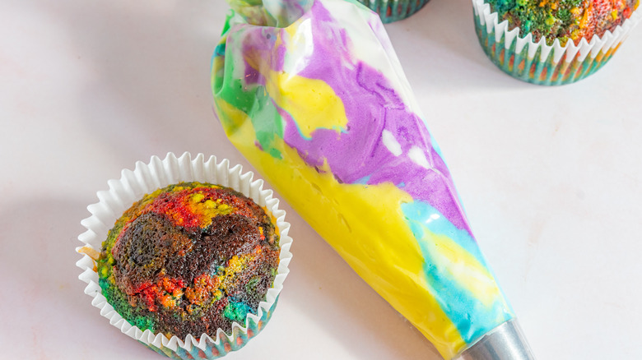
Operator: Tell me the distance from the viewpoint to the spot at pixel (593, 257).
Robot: About 40.0cm
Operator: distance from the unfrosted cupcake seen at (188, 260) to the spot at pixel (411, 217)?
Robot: About 7.3cm
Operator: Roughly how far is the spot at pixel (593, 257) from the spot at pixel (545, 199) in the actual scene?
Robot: About 2.7cm
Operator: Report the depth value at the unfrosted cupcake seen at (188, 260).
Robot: About 35.7cm
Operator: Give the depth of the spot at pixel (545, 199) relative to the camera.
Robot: About 41.0cm
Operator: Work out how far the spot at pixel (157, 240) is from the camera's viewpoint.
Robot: About 36.1cm
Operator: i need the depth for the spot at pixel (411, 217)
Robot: About 36.7cm
